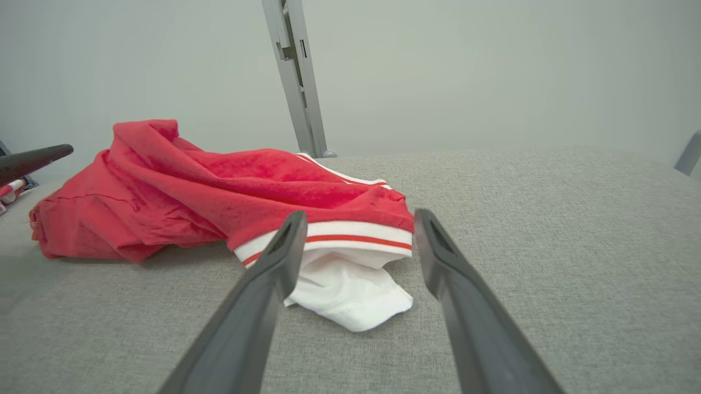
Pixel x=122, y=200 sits 0.209 metres from the camera.
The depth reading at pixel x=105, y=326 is 0.189 metres.
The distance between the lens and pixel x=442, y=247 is 0.090 metres.
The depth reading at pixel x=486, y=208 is 0.252 metres.
